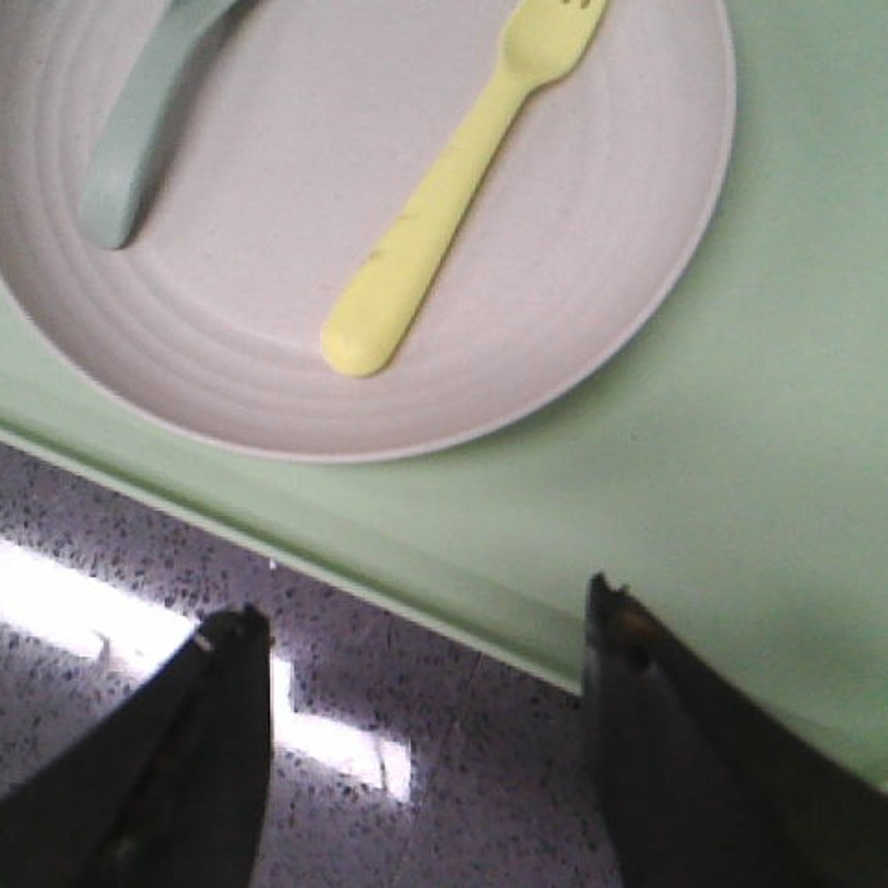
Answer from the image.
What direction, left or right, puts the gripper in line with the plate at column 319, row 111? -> Left.
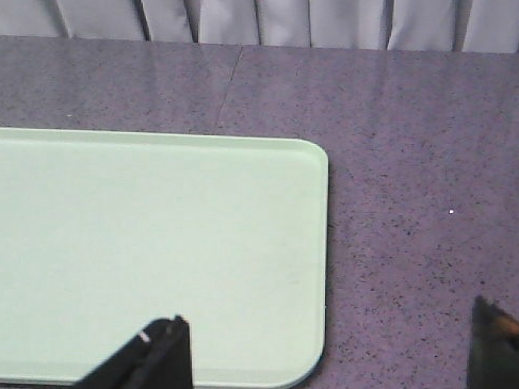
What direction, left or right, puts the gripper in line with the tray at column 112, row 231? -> Left.
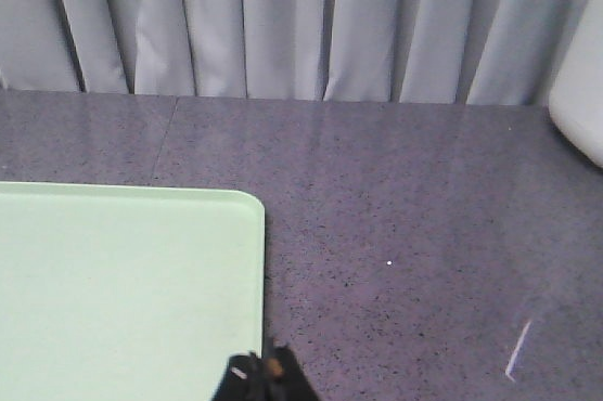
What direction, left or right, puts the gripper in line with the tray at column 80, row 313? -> Left.
